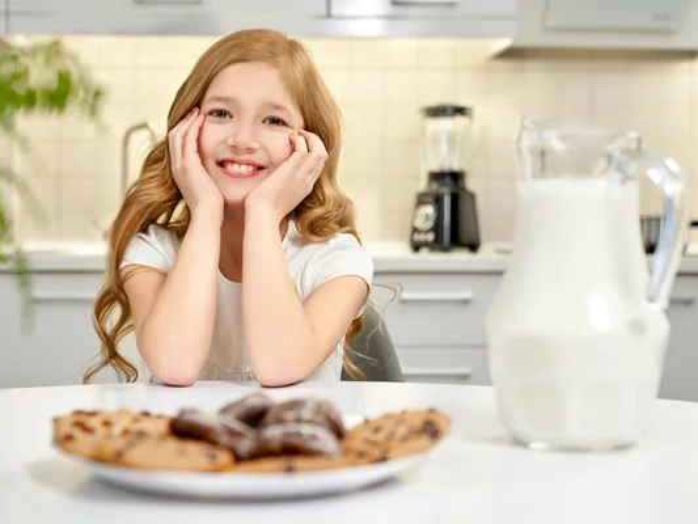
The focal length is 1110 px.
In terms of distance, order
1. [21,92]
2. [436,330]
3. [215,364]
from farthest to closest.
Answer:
1. [436,330]
2. [215,364]
3. [21,92]

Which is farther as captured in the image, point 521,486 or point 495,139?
point 495,139

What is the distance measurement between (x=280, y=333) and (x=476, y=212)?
1.87 meters

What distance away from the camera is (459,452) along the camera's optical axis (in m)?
0.85

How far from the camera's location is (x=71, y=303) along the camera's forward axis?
2.85 metres

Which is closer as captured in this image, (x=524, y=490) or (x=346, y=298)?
(x=524, y=490)

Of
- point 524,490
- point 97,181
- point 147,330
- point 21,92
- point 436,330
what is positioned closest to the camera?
point 21,92

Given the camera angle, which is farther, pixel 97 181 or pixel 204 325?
pixel 97 181

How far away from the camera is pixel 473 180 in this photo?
3433mm

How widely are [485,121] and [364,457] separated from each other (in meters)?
2.84

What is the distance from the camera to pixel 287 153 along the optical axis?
5.38 ft

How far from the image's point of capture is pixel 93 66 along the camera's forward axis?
3394 millimetres

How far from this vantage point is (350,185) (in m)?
3.44

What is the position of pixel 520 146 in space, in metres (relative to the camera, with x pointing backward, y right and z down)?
(-0.87, 0.13, -0.09)

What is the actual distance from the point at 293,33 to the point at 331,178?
1.27m

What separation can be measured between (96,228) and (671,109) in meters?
1.82

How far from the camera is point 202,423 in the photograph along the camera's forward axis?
0.71 meters

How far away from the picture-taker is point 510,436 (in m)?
0.91

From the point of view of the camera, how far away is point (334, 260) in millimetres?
1612

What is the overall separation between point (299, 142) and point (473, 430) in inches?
30.0

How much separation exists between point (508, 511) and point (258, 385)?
0.62 m

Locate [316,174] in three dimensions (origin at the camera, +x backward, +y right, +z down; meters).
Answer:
(-1.61, -0.05, -0.13)

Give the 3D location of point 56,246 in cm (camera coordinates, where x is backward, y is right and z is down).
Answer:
(-339, -89, -5)
